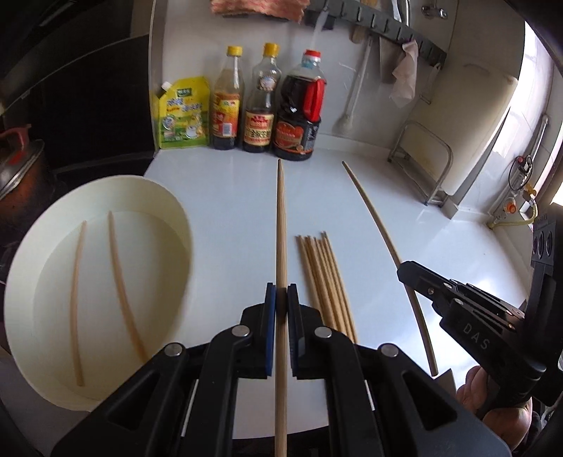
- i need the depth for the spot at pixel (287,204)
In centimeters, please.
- Looks like 36.5 cm.
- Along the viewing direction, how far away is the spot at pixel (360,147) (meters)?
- The camera is 0.562 m from the spot at pixel (360,147).
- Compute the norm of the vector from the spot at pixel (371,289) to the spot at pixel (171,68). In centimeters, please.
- Around 59.8 cm.
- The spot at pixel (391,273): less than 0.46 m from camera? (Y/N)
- Y.
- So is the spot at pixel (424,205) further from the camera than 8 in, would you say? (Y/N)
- Y.
